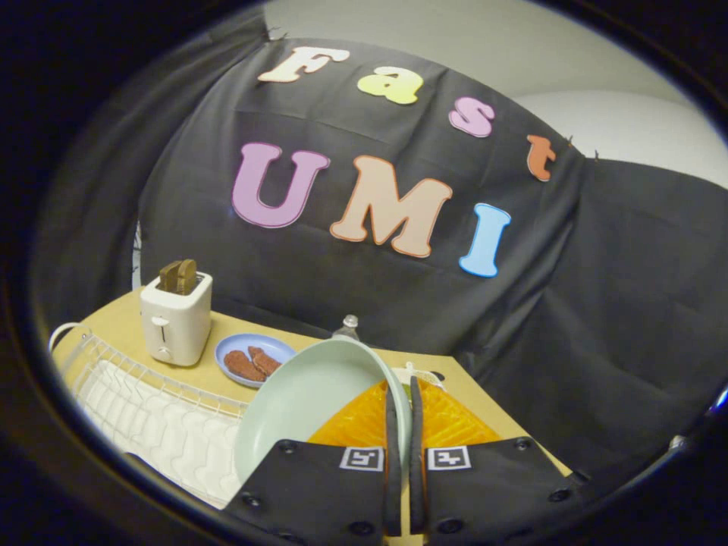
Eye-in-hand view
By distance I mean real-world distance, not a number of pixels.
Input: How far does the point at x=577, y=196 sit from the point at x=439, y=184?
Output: about 75.2 centimetres
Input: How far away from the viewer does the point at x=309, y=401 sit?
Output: about 19.9 centimetres
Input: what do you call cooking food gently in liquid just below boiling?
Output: simmering
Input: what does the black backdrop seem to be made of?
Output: fabric
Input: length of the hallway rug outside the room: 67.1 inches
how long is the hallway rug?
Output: 67.1 inches
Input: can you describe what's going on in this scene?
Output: a gripper with black plates and orange fingers is in front of a light wooden table that has a white toaster, a dish rack, a pale green pan-like dish and a small blue plate with brown food on it. behind the table hangs a black cloth with big colorful letters on it. the view is round and curved, like it's through a fisheye lens.
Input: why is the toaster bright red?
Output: it isn't, the toaster is white
